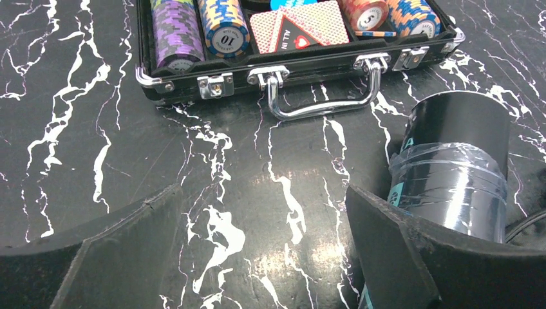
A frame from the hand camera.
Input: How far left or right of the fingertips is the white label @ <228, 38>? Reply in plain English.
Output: For the white label @ <228, 38>: 3.4 centimetres left.
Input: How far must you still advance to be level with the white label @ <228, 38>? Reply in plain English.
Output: Approx. 15.9 centimetres.
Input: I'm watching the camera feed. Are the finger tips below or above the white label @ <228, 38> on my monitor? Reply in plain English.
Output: In the photo, the finger tips are below the white label @ <228, 38>.
